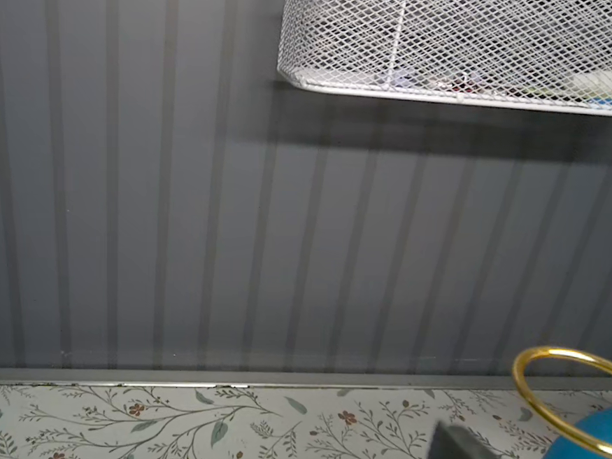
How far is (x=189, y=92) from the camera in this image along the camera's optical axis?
0.46 meters

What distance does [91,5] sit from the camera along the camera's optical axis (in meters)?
0.40

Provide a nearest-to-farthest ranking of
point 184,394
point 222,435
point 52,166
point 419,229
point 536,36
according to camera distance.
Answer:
point 536,36, point 52,166, point 222,435, point 184,394, point 419,229

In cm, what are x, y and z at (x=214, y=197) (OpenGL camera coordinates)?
(-10.5, 3.3, -51.4)

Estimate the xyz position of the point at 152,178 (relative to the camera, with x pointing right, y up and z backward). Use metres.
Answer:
(-0.167, 0.051, -0.486)

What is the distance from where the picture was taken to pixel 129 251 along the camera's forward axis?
0.52m

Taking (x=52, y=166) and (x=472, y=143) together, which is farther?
(x=472, y=143)

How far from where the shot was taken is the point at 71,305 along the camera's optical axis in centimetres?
52.7

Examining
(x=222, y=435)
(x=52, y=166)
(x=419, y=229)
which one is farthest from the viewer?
(x=419, y=229)

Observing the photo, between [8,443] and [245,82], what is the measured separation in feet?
1.36

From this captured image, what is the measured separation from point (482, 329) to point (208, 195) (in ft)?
1.32

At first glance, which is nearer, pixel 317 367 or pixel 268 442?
pixel 268 442

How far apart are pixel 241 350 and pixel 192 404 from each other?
98mm

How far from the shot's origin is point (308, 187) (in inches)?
21.12

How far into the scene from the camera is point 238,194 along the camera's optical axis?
519mm

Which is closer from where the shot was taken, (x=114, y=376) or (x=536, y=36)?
(x=536, y=36)

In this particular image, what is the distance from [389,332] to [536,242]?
20.3 centimetres

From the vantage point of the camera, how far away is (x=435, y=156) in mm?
558

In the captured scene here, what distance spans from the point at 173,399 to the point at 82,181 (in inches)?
10.00

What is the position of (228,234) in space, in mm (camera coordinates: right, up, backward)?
(-93, -4, -538)

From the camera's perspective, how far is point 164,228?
1.688ft

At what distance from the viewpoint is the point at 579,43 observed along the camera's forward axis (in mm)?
435

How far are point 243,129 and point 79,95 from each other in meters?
0.17
